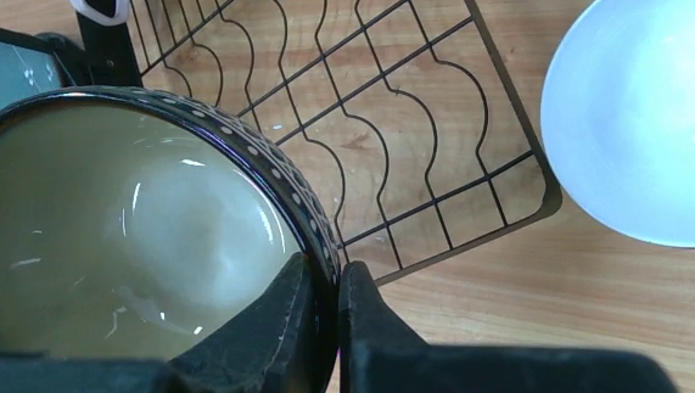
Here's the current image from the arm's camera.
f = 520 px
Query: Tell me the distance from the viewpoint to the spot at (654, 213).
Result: 8.6 inches
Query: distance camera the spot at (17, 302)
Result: 6.1 inches
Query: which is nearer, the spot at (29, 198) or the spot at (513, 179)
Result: the spot at (29, 198)
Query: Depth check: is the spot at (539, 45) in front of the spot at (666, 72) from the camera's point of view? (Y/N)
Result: N
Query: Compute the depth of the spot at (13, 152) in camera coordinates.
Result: 5.4 inches
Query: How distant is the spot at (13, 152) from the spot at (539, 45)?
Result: 11.1 inches
